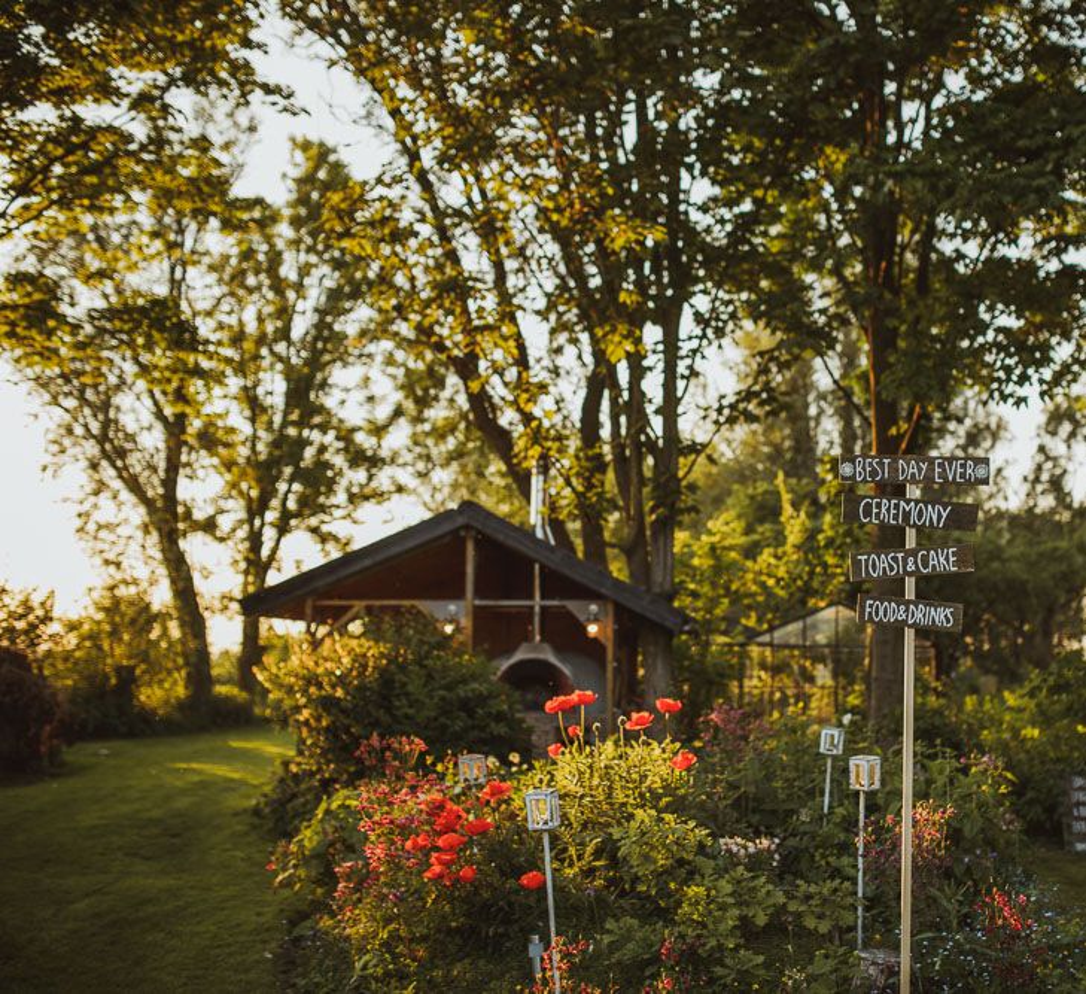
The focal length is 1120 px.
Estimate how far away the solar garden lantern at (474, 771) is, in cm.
780.5
